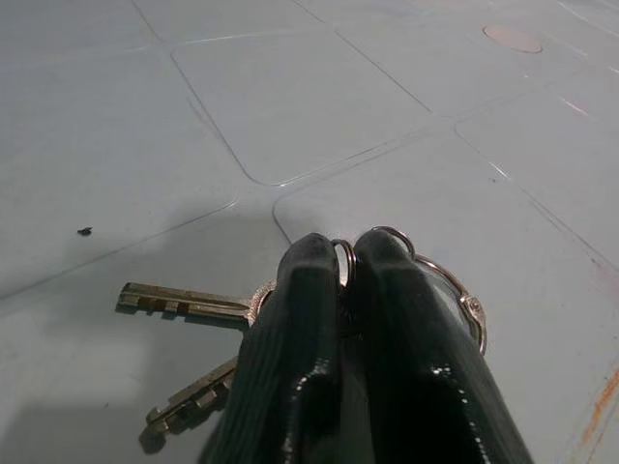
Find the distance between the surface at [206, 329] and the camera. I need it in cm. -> Approximately 10.1 centimetres.
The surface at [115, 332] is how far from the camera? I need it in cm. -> 9.8 centimetres or so.
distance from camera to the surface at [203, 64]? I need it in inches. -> It's about 7.3 inches away.
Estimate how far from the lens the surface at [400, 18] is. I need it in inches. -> Estimated at 11.5 inches.
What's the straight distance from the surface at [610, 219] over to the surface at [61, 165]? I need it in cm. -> approx 20.8 centimetres
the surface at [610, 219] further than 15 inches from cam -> nope
